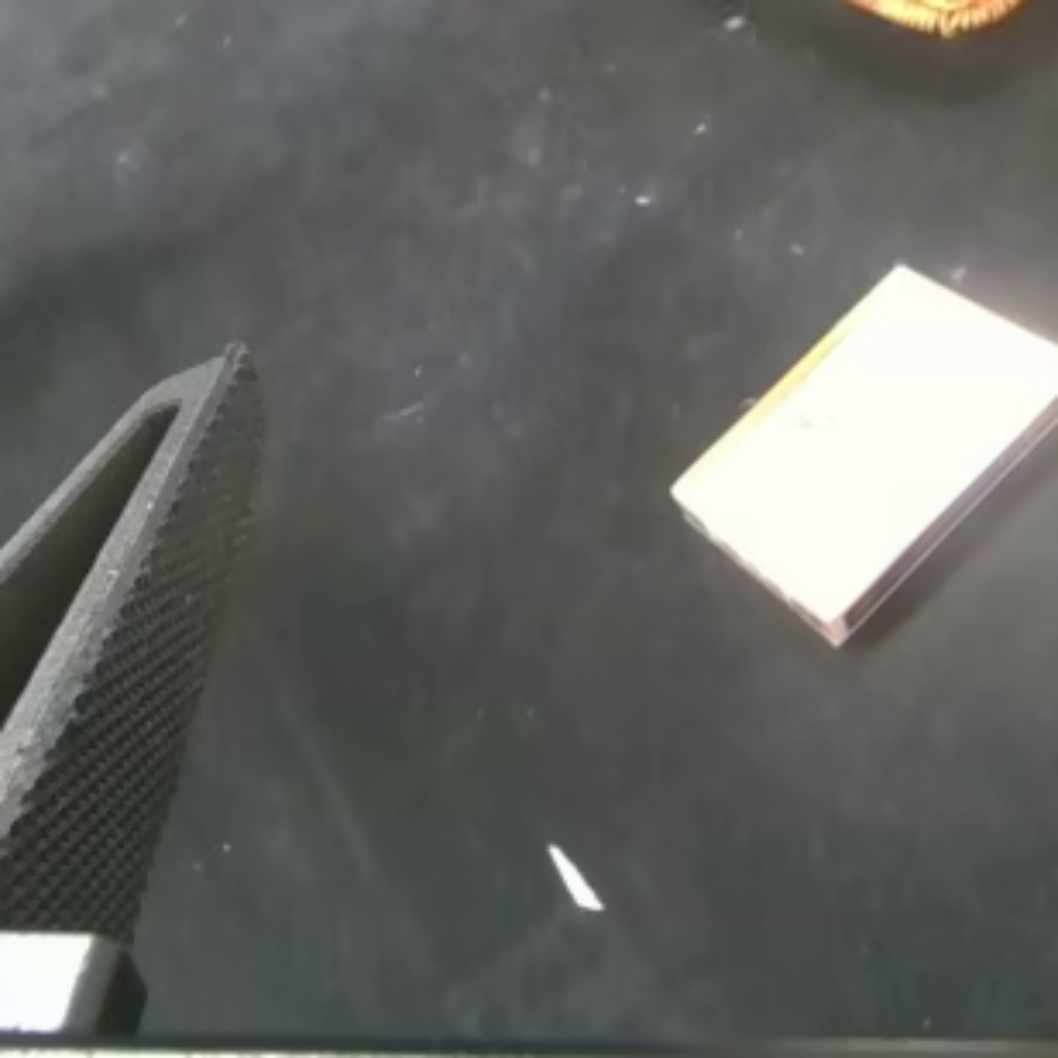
Query: Would a gripper entering from the right border of the photo reach the yellow card box near (901, 420) sooner than one entering from the left border?
Result: yes
Query: If a hook dragged the yellow card box near (901, 420) horizontally until it reached the nearer side edge of the picture, would it move left or right?
Result: right
